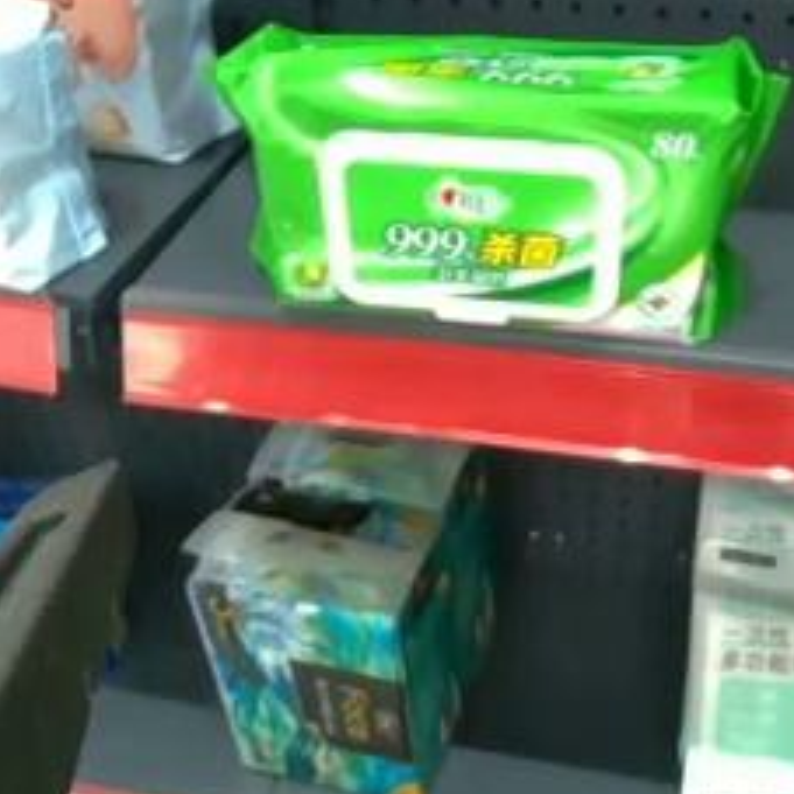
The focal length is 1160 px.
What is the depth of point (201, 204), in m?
0.562
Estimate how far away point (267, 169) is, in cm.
43.3
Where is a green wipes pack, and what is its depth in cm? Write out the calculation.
Position in the image: (498, 215)
Opposite edges: (257, 178), (739, 193)
Size in the image = √((739 - 257)² + (193 - 178)²) = 482 px
Physical size ≈ 17.9 cm
Depth = focal length · physical size / size in the image = 1160 · 17.9 / 482 = 43.1 cm
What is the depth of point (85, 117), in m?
0.565
